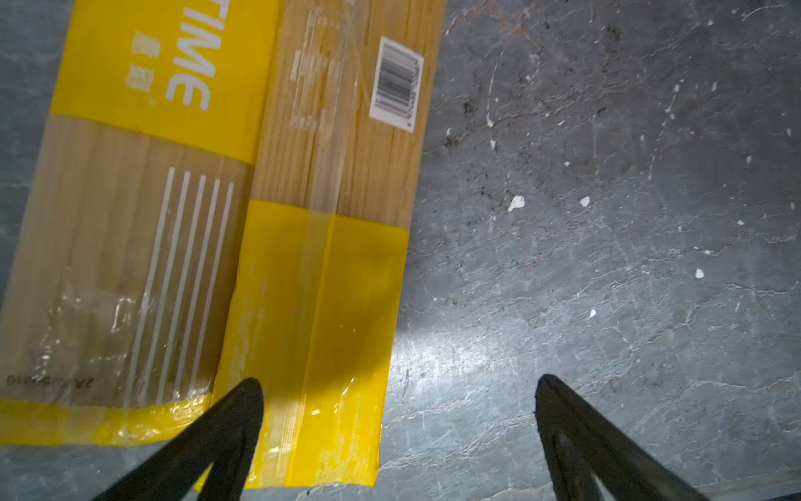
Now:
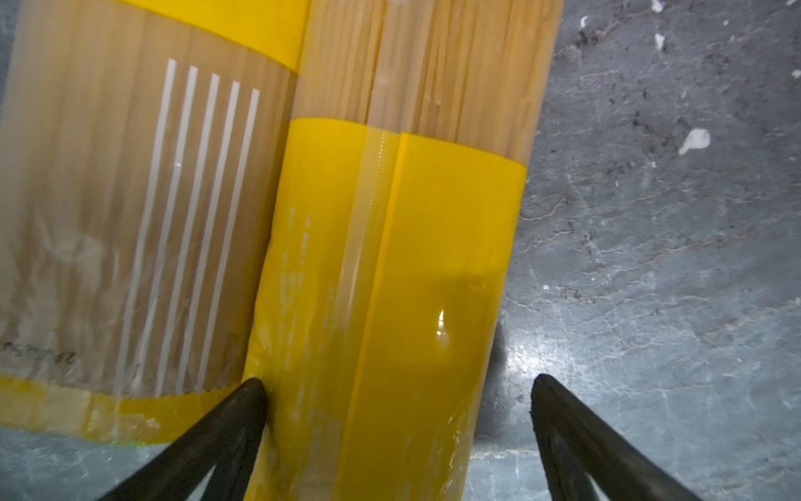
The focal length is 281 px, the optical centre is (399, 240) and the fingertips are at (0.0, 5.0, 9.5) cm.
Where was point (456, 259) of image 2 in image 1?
[367, 292]
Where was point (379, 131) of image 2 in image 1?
[317, 213]
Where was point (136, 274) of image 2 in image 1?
[142, 316]
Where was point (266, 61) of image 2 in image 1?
[238, 163]
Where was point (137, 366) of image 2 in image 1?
[142, 384]
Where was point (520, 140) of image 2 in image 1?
[402, 215]
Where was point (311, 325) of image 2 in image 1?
[271, 343]
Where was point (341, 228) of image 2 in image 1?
[292, 278]
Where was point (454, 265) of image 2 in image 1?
[366, 296]
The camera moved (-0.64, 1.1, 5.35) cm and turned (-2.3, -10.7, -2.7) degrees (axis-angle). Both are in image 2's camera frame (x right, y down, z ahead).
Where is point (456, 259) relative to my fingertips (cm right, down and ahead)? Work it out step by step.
Same point in image 1: (367, 292)
Lens distortion: small
Without the rotation = (367, 292) rotated by (2.3, 10.7, 2.7) degrees = (418, 280)
Parallax in x = 418 − 456 = -38 px
Pixels from centre = 418 − 399 = 19 px
Depth = (focal length × move right − pixels from centre × move ahead) / parallax = (281 × (-0.64) − 19 × 5.35) / (-38) = (-179.84 − 101.65) / (-38) = -281.49 / (-38) = 7.4 cm
Right of the camera = (x − centre x) × depth / focal length = (456 − 399) × 7.4 / 281 = 1.5 cm
Down from the camera = (y − centre y) × depth / focal length = (259 − 240) × 7.4 / 281 = 0.5 cm
From the fingertips = (right, down, depth) − fingertips = (1.5, 0.5, 7.4) − (0.0, 5.0, 9.5) = (1.5, -4.5, -2.1) cm
Between the fingers? no
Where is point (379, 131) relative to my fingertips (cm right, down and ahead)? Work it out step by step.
Same point in image 1: (317, 213)
Lens distortion: small
Without the rotation = (317, 213) rotated by (2.3, 10.7, 2.7) degrees = (373, 200)
Parallax in y = 200 − 131 = 69 px
Pixels from centre = 200 − 240 = -40 px
Depth = (focal length × move down − pixels from centre × move ahead) / parallax = (281 × 1.1 − (-40) × 5.35) / 69 = (309.1 − (-214)) / 69 = 523.1 / 69 = 7.6 cm
Right of the camera = (x − centre x) × depth / focal length = (379 − 399) × 7.6 / 281 = -0.5 cm
Down from the camera = (y − centre y) × depth / focal length = (131 − 240) × 7.6 / 281 = -2.9 cm
From the fingertips = (right, down, depth) − fingertips = (-0.5, -2.9, 7.6) − (0.0, 5.0, 9.5) = (-0.5, -7.9, -1.9) cm
Between the fingers? no
